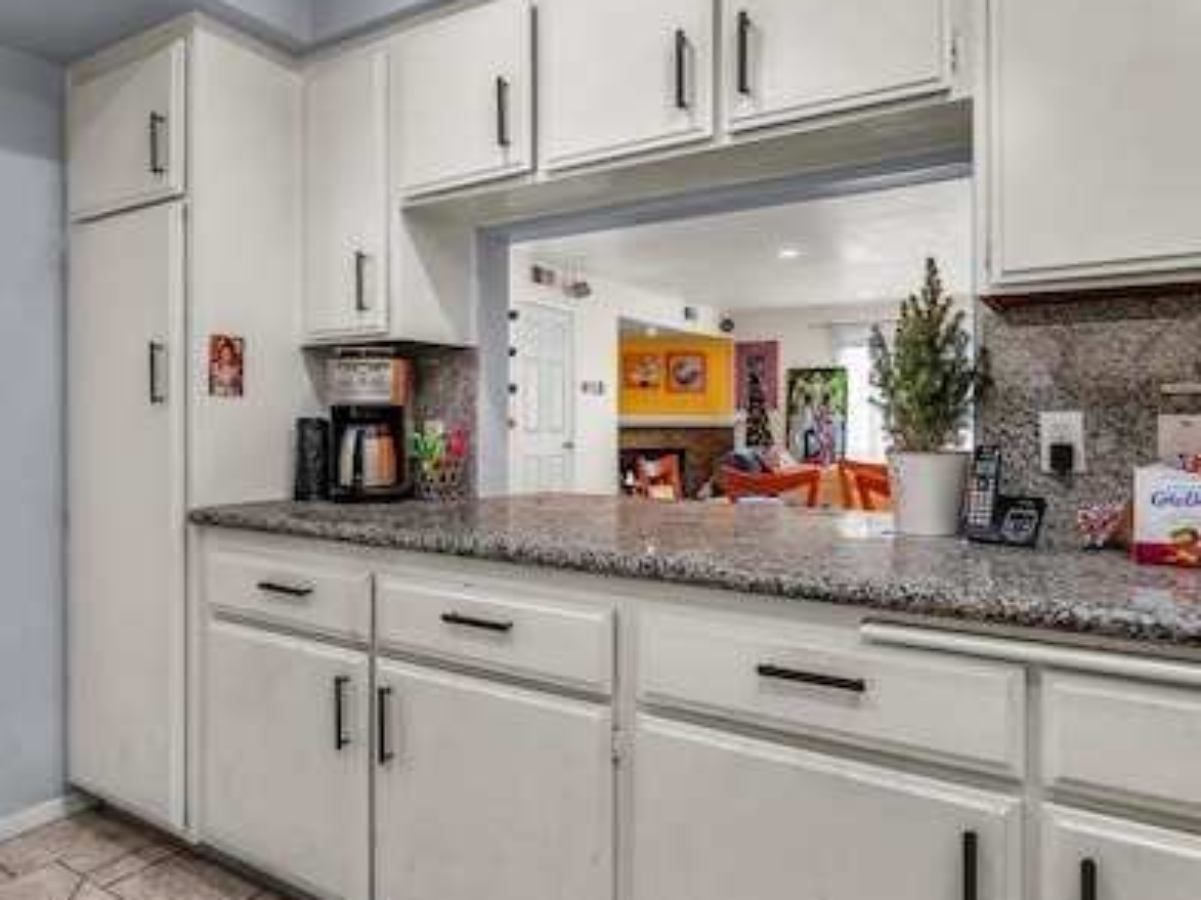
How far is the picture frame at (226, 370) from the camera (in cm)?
233.4
